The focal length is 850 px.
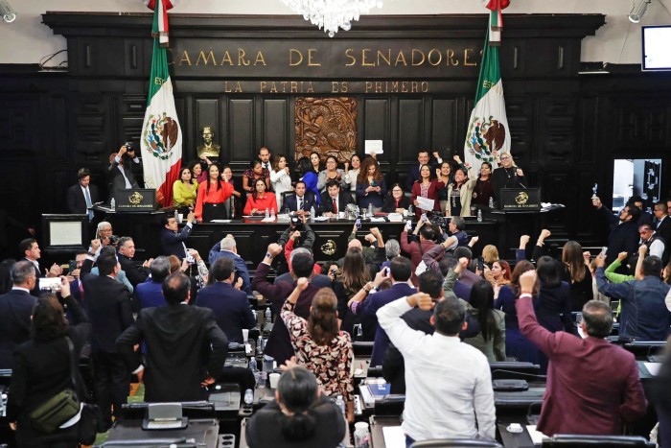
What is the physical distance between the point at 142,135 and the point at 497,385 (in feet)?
32.4

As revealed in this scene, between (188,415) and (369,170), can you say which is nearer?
(188,415)

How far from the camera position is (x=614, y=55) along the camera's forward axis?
14711mm

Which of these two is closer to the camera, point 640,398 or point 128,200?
point 640,398

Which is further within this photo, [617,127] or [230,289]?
[617,127]

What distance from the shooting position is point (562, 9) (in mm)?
14633

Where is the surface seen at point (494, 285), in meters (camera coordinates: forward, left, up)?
(7.53, -1.40, -0.54)

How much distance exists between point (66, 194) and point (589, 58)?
9167 mm

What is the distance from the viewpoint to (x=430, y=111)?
47.7ft

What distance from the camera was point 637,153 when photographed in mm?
14797

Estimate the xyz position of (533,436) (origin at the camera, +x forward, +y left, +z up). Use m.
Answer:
(4.66, -1.08, -1.16)

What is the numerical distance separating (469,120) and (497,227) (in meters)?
2.71

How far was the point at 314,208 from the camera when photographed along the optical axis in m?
12.7

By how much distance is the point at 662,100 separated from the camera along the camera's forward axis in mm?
14602

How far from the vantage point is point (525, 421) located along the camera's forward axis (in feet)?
16.0

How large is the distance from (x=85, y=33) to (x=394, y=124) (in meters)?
5.28

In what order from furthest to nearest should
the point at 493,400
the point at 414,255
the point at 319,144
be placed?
1. the point at 319,144
2. the point at 414,255
3. the point at 493,400

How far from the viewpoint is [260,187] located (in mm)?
12539

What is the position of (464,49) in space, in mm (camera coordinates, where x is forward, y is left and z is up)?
(14281, -2156, 2918)

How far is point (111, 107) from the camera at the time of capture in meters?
14.1

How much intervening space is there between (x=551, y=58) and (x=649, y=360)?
30.7 ft

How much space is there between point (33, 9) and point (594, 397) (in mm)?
12325

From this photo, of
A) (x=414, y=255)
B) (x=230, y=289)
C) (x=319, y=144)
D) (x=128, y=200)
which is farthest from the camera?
(x=319, y=144)
